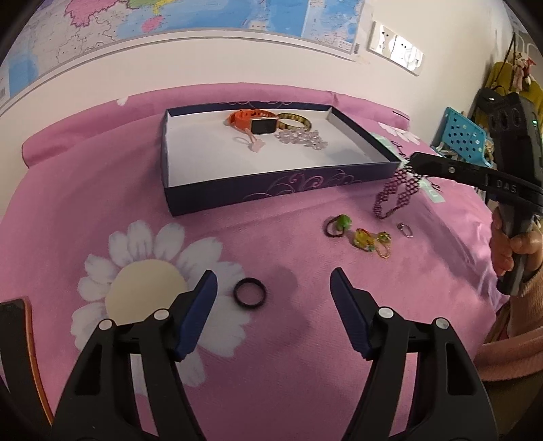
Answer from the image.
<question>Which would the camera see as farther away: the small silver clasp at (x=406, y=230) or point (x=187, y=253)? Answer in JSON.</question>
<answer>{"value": "small silver clasp at (x=406, y=230)"}</answer>
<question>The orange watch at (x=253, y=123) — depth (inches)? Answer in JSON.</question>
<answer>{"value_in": 10.1}</answer>
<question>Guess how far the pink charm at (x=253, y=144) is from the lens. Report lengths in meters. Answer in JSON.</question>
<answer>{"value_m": 0.243}</answer>
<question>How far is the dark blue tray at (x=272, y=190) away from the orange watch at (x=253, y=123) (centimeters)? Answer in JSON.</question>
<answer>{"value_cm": 12.4}</answer>
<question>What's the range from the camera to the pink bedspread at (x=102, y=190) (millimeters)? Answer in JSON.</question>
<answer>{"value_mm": 165}</answer>
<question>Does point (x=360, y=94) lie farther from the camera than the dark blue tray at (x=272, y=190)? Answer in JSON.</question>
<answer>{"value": true}</answer>
